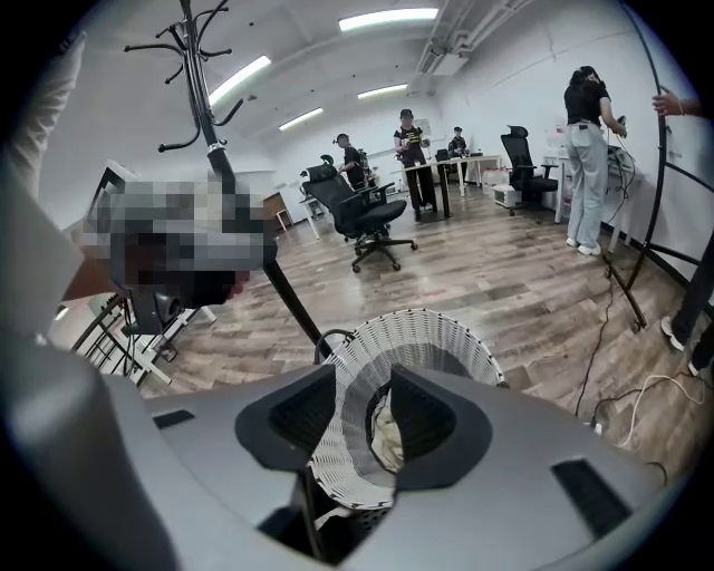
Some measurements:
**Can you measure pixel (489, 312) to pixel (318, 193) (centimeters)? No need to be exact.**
About 159 centimeters

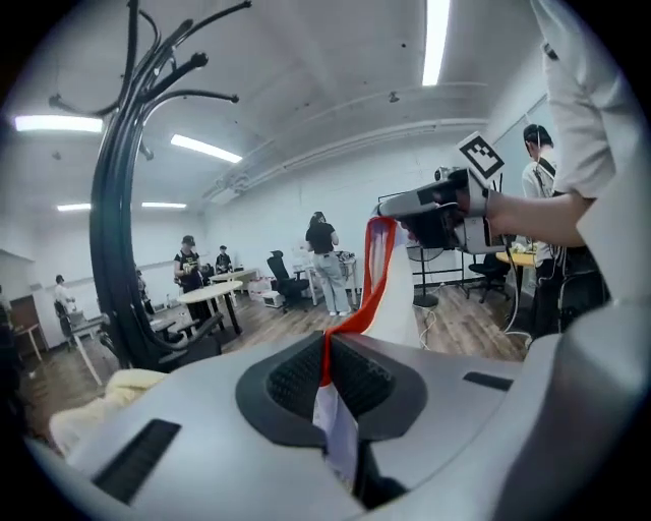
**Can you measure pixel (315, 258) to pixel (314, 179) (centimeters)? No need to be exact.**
About 194 centimeters

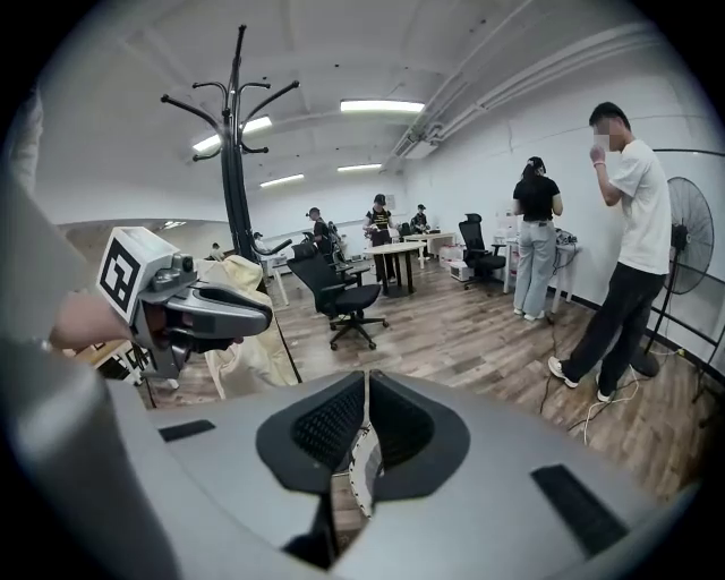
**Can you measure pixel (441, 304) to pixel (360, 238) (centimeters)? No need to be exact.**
About 435 centimeters

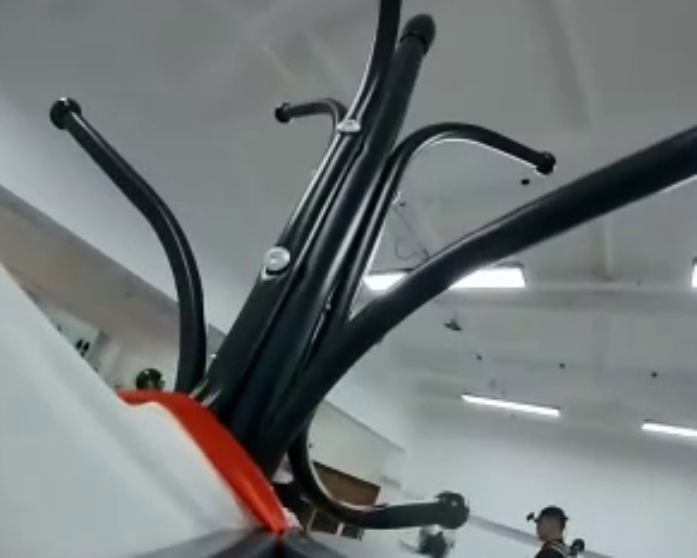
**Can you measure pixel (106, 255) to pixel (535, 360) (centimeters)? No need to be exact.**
About 455 centimeters

